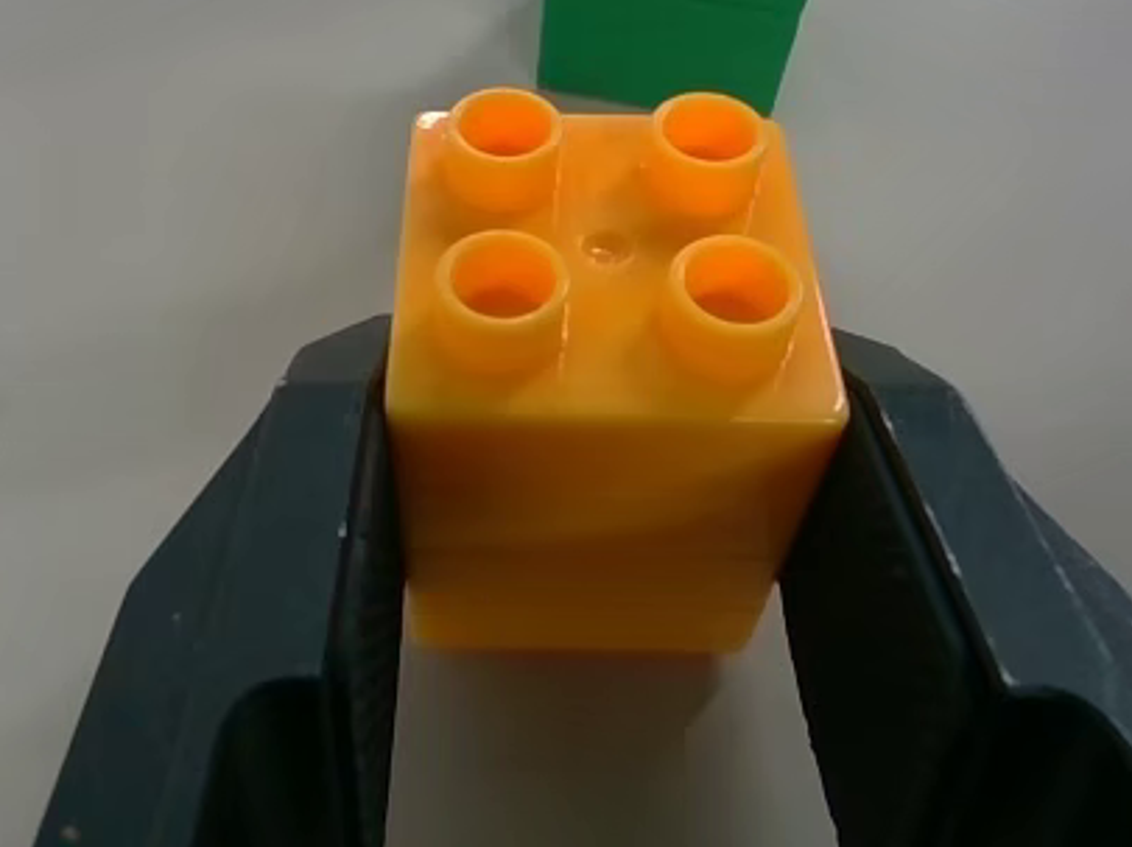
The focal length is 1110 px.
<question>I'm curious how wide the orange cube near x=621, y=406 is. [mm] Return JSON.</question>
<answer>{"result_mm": 31}</answer>
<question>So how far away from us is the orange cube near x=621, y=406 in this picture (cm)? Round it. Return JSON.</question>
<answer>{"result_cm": 7}</answer>
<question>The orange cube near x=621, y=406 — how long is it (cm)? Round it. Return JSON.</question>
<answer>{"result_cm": 4}</answer>
